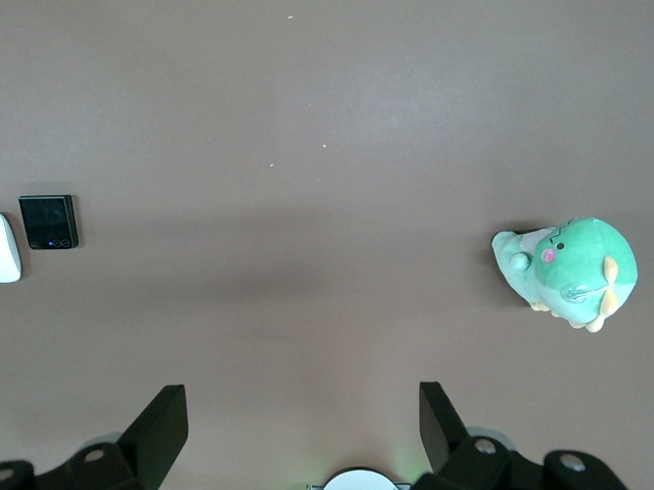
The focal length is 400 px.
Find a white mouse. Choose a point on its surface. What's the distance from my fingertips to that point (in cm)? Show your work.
Where the fingertips would meet: pixel (303, 390), depth: about 16.4 cm
White mouse: pixel (10, 259), depth: about 62.0 cm
Ahead = object depth - fingertip depth = 62.0 - 16.4 = 45.6 cm
Right of the fingertips: about -49.4 cm
Down from the fingertips: about -3.9 cm
Distance = sqrt(ahead^2 + right^2 + down^2) = sqrt(45.6^2 + (-49.4)^2 + (-3.9)^2) = 67.3 cm
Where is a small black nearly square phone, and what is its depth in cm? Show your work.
Pixel: (48, 214)
Opposite edges: (44, 195), (53, 248)
Apparent size = sqrt((53 - 44)^2 + (248 - 195)^2) = 54 px
Real size: about 8.4 cm
Distance = focal length * real size / apparent size = 400 * 8.4 / 54 = 62.2 cm
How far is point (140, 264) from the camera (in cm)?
63.3
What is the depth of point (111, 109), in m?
0.574
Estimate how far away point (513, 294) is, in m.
0.624
